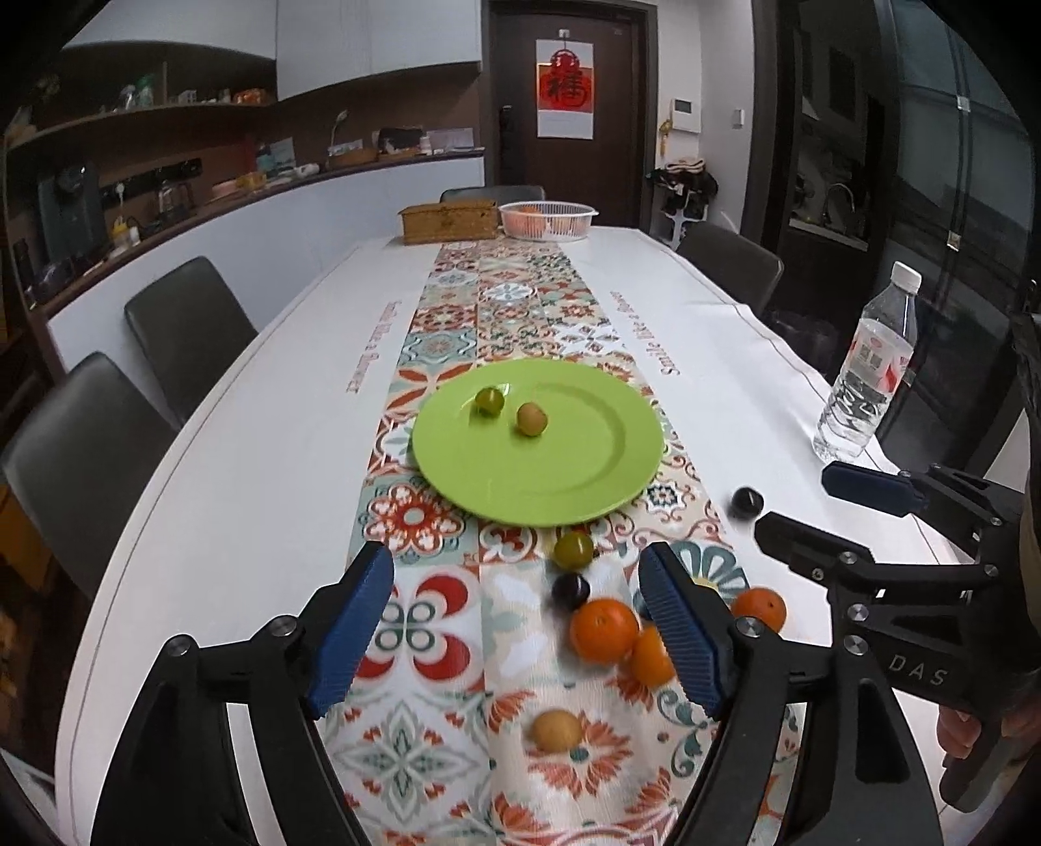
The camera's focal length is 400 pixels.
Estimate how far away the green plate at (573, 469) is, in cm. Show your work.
True size: about 21.5 cm
Edge pixels: (412, 429), (662, 456)
Apparent size = sqrt((662 - 412)^2 + (456 - 429)^2) = 251 px
Depth = focal length * true size / apparent size = 400 * 21.5 / 251 = 34.3 cm
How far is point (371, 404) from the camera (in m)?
0.412
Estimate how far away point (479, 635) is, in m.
0.229
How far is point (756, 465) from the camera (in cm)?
33.3
